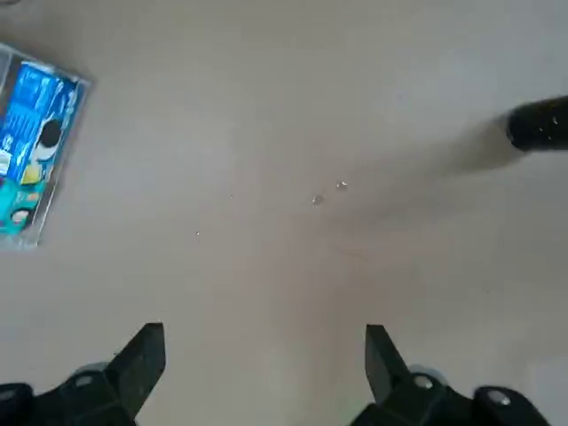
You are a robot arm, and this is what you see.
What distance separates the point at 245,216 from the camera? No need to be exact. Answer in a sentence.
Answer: In this image, the depth of the point at 245,216 is roughly 0.62 m.
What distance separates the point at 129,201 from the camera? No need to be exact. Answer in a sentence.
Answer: In this image, the depth of the point at 129,201 is roughly 0.61 m.
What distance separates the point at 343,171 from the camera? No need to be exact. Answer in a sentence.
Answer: In this image, the depth of the point at 343,171 is roughly 0.62 m.
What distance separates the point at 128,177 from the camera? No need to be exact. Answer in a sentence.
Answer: In this image, the depth of the point at 128,177 is roughly 0.60 m.
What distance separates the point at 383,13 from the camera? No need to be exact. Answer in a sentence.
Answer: In this image, the depth of the point at 383,13 is roughly 0.57 m.
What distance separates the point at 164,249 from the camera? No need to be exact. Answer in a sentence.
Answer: In this image, the depth of the point at 164,249 is roughly 0.63 m.
